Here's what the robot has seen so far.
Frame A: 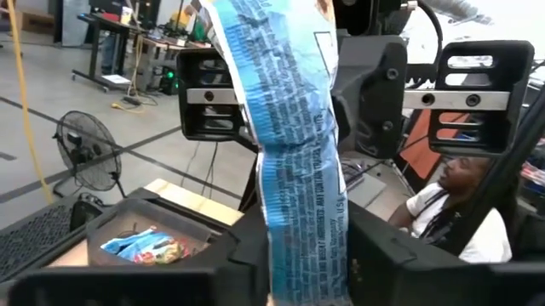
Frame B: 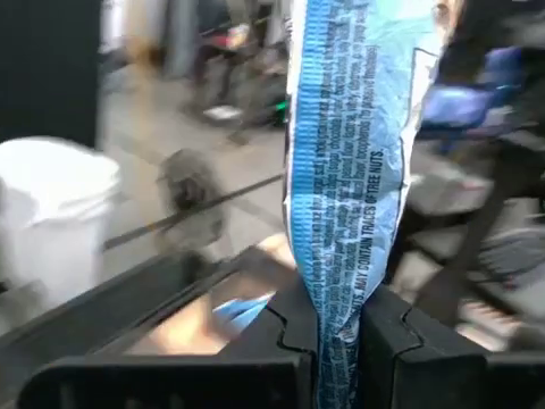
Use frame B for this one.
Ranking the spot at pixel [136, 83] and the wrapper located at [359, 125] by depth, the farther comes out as the spot at pixel [136, 83].
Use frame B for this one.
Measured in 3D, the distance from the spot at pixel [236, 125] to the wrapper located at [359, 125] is 474.1 cm.
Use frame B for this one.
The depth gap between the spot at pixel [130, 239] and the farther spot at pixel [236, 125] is 247.7 cm.
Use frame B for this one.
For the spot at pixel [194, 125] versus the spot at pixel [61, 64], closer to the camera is the spot at pixel [61, 64].
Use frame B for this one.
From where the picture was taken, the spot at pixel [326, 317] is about 7.6 cm away.
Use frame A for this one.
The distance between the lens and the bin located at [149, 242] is 55.2 cm.
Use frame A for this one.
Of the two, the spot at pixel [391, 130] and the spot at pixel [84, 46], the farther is the spot at pixel [84, 46].
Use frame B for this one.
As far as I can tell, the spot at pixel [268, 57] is 479.3 cm from the camera.
